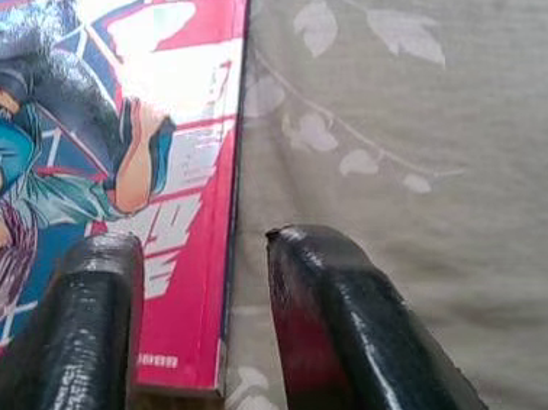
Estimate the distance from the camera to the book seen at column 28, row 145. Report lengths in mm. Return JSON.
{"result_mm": 220}
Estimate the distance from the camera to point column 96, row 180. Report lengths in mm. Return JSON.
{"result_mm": 218}
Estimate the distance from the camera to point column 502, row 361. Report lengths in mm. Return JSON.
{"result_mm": 209}
